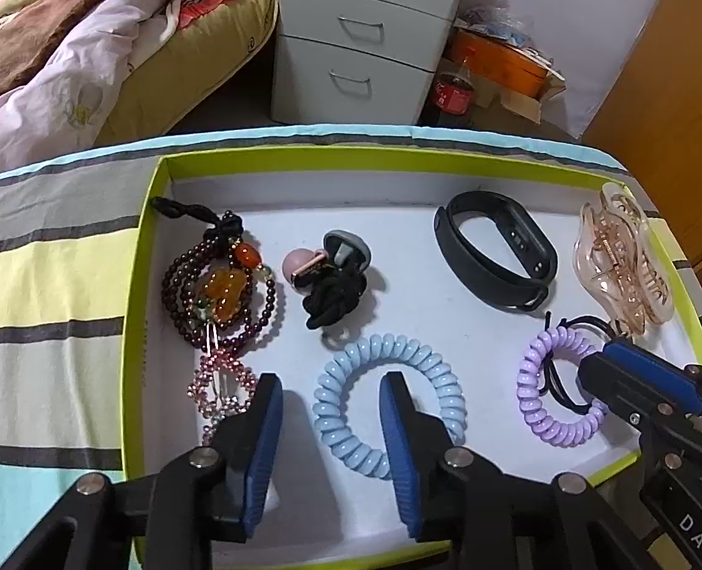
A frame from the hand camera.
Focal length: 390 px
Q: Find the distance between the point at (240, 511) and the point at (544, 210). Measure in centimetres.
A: 21.8
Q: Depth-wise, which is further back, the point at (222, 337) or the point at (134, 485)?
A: point at (222, 337)
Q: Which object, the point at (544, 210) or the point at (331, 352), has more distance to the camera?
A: point at (544, 210)
